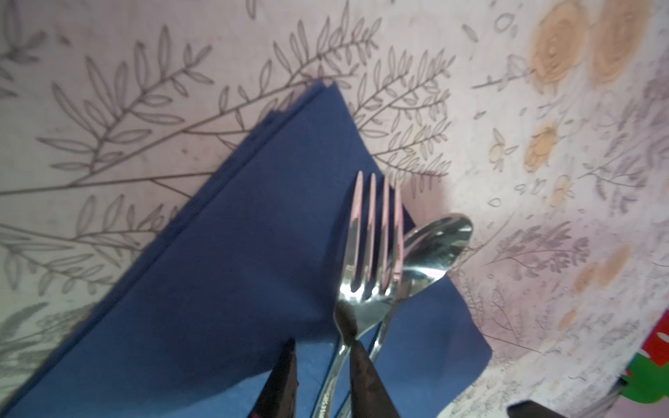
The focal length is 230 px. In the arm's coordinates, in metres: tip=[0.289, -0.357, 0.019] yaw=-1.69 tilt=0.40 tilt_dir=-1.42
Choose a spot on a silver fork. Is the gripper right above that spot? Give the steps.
Silver fork: pixel (366, 299)
Going straight down, the gripper lands at: (318, 344)
Gap right in the picture ≈ 0.014 m
Gap up in the picture ≈ 0.025 m
Picture right, in the arm's axes = (cos(yaw), sin(yaw)) = (cos(-1.69), sin(-1.69)) = (-0.119, -0.993)
Picture up, in the arm's axes = (-sin(yaw), cos(yaw)) = (0.993, -0.119)
Move = gap right × picture right + gap up × picture up = 0.014 × (-0.119, -0.993) + 0.025 × (0.993, -0.119) = (0.023, -0.017) m
Goal = tip + move = (0.289, -0.357) + (0.023, -0.017) = (0.312, -0.374) m
Length of the move = √(0.023² + (-0.017)²) = 0.029 m
Lined up (within 0.02 m)? 0.029 ≥ 0.02, so no
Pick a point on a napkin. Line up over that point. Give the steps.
Napkin: pixel (231, 285)
Going straight down, the gripper lands at: (318, 344)
Gap right in the picture ≈ -0.029 m
Gap up in the picture ≈ 0.035 m
Picture right, in the arm's axes = (cos(yaw), sin(yaw)) = (cos(-1.69), sin(-1.69)) = (-0.119, -0.993)
Picture up, in the arm's axes = (-sin(yaw), cos(yaw)) = (0.993, -0.119)
Move = gap right × picture right + gap up × picture up = -0.029 × (-0.119, -0.993) + 0.035 × (0.993, -0.119) = (0.038, 0.025) m
Goal = tip + move = (0.289, -0.357) + (0.038, 0.025) = (0.327, -0.332) m
Length of the move = √(0.038² + 0.025²) = 0.045 m
Lined up already (within 0.02 m)? 0.045 ≥ 0.02, so no
